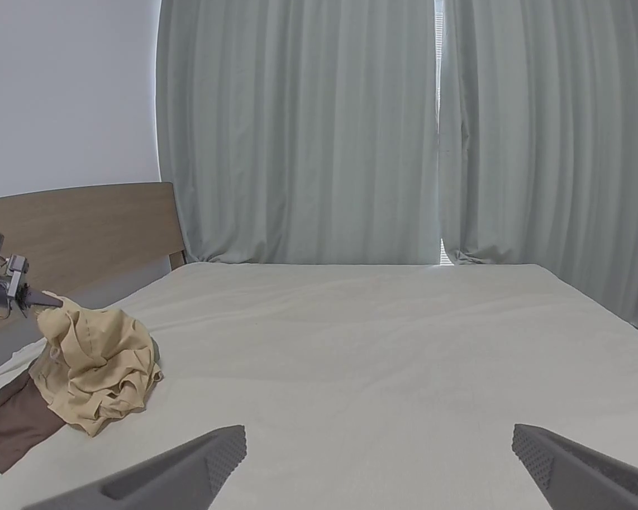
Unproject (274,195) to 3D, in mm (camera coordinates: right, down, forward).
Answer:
(-238, -308, 1530)

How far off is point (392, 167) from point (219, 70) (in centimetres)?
107.0

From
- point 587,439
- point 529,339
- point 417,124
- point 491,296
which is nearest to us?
point 587,439

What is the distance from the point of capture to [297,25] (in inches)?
50.45

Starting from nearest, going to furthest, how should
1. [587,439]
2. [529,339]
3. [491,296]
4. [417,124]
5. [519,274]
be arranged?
[587,439], [529,339], [491,296], [519,274], [417,124]

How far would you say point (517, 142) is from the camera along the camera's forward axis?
44.18 inches

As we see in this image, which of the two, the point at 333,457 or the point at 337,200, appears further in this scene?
the point at 337,200

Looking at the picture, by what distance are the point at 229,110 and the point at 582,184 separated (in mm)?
1838

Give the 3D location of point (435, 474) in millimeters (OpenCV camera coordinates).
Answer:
(146, 295, 302)

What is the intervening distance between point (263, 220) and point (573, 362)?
4.700 feet

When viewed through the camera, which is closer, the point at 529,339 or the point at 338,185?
the point at 529,339

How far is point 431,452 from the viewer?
33.9 centimetres

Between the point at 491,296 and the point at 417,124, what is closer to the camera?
the point at 491,296

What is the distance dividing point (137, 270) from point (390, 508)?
1467mm

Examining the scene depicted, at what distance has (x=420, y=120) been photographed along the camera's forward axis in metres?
1.251

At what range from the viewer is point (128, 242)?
1304 mm

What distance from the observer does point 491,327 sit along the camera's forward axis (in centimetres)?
68.3

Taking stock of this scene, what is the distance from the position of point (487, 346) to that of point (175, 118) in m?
1.795

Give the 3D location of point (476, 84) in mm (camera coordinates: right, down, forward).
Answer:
(688, -816, 1115)

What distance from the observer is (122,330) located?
617 millimetres

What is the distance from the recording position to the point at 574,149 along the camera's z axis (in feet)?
3.488

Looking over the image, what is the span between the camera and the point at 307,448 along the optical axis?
0.388 meters

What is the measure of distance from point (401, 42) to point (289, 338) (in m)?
1.383
